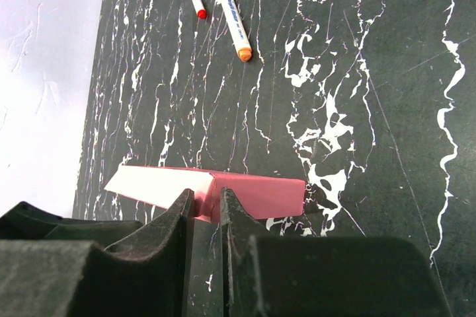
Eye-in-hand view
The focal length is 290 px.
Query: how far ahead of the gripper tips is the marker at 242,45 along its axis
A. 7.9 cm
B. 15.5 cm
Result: B
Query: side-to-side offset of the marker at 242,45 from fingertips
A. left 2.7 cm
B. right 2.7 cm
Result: B
